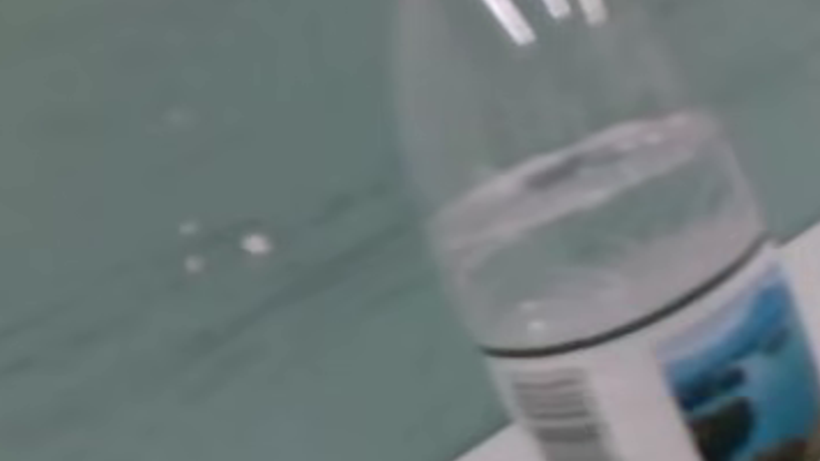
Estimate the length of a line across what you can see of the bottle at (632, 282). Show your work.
Real span ≈ 6.1 cm
Endpoints: (483, 350), (762, 224)
Span in the image = sqrt((762 - 483)^2 + (350 - 224)^2) = 306 px
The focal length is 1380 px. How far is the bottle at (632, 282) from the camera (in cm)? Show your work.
Depth = focal length * real span / span in the image = 1380 * 6.1 / 306 = 27.5 cm
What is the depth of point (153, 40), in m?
0.525
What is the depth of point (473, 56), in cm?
26.8
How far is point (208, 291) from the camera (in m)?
0.546
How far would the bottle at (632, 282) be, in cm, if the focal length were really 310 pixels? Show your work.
Depth = focal length * real span / span in the image = 310 * 6.1 / 306 = 6.2 cm
